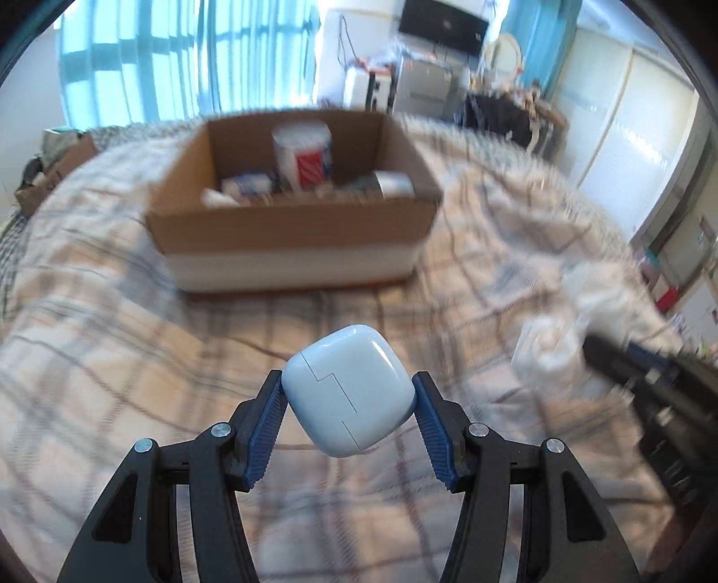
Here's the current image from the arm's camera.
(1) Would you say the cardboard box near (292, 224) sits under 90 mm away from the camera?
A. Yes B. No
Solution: B
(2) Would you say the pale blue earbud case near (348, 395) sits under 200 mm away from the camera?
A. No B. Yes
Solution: B
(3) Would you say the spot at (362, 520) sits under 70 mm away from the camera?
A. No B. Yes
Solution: A
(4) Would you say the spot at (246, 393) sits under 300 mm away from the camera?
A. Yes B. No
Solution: A
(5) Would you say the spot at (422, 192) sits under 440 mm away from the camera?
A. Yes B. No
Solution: A
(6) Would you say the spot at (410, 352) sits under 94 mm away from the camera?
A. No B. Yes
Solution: A
